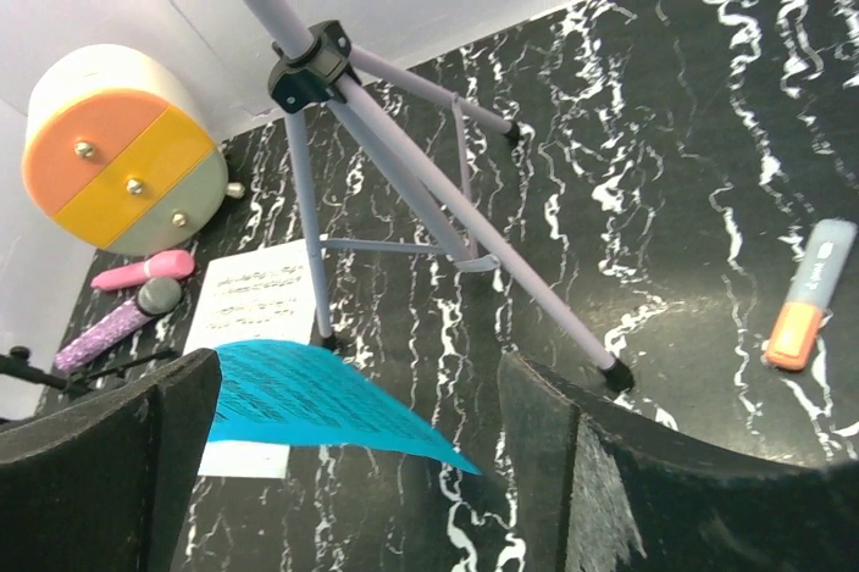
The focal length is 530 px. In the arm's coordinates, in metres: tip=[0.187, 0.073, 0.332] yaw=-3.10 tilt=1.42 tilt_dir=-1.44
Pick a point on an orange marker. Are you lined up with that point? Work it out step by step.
Orange marker: pixel (830, 240)
Where the gripper would land if lowered straight down: (591, 508)
Gap right in the picture: about 0.203 m
Gap up in the picture: about 0.164 m
Picture right, in the arm's axes = (cos(yaw), sin(yaw)) = (cos(-3.10), sin(-3.10)) = (-0.999, -0.042)
Picture up, in the arm's axes = (-sin(yaw), cos(yaw)) = (0.042, -0.999)
Move = gap right * picture right + gap up * picture up = 0.203 * (-0.999, -0.042) + 0.164 * (0.042, -0.999) = (-0.196, -0.172) m
New position = tip + move = (0.187, 0.073) + (-0.196, -0.172) = (-0.009, -0.099) m
Distance to move = sqrt((-0.196)^2 + (-0.172)^2) = 0.261 m
Lined up (within 0.02 m)? 0.261 >= 0.02, so no
